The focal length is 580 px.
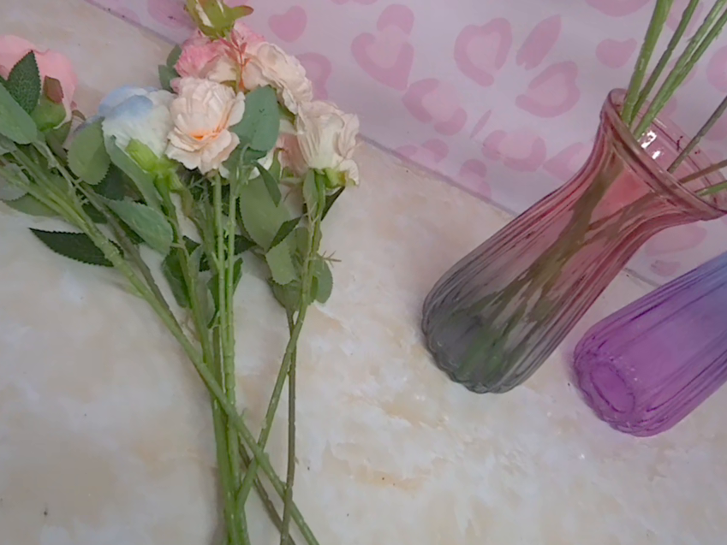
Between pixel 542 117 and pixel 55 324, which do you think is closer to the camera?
pixel 55 324

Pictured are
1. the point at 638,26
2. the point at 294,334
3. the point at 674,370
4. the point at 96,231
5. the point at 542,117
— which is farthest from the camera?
the point at 542,117

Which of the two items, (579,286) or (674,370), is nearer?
(579,286)

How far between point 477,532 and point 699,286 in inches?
9.92

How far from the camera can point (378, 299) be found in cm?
47.7

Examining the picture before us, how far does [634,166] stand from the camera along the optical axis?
33.5cm

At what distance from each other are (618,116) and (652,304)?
0.205 m

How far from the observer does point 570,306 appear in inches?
16.18

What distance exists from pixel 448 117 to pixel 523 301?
0.287 meters

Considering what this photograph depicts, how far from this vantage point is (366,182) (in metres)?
0.570

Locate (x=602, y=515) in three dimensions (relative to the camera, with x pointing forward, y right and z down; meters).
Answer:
(0.457, 0.190, 0.182)

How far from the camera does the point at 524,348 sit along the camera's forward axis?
43.3 centimetres

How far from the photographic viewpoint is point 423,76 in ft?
1.988

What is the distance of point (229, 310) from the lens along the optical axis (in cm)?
36.4

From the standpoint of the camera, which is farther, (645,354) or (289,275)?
(645,354)

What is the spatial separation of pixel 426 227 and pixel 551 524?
27.6 cm

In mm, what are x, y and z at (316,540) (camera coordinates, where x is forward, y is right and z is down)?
(324, -27, 143)

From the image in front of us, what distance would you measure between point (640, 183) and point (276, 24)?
38.4 centimetres

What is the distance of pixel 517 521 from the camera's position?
0.410 meters

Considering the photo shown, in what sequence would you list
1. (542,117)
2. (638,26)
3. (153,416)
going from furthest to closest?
(542,117), (638,26), (153,416)

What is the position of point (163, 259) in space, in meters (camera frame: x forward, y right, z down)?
(0.393, -0.138, -0.008)

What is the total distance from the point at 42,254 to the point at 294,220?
15.9 cm

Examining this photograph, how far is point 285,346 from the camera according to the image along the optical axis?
1.316 ft
